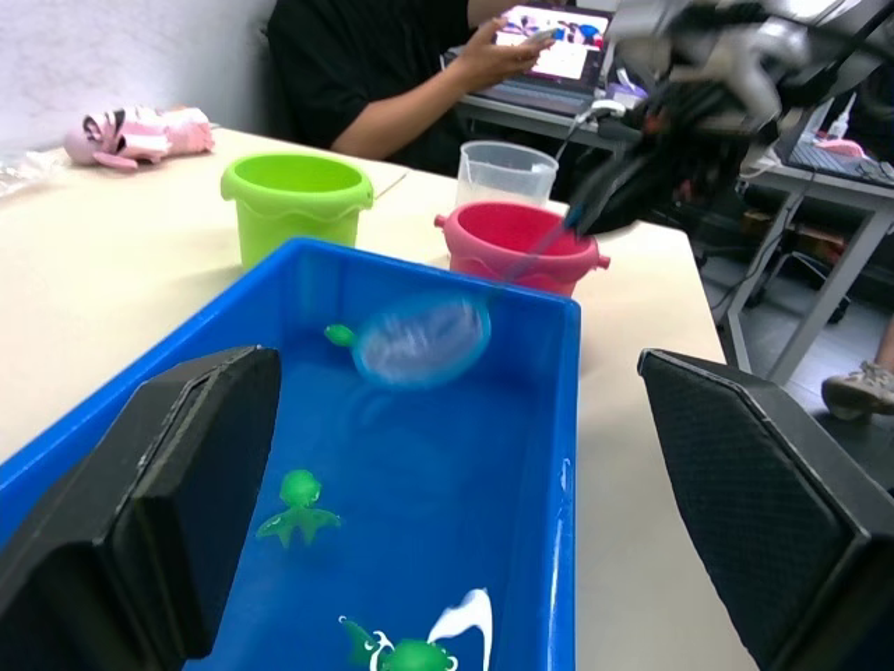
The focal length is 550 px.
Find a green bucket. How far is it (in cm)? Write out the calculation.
Position in the image: (289, 196)
Opposite edges: (238, 214), (371, 185)
Apparent size = √((371 - 238)² + (214 - 185)²) = 136 px
Actual size ≈ 10.2 cm
Depth = focal length × actual size / apparent size = 550 × 10.2 / 136 = 41.2 cm
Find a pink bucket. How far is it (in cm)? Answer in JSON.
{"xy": [492, 231], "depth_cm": 45.8}
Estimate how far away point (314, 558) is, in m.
0.240
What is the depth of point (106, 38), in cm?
71.7
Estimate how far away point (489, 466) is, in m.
0.303
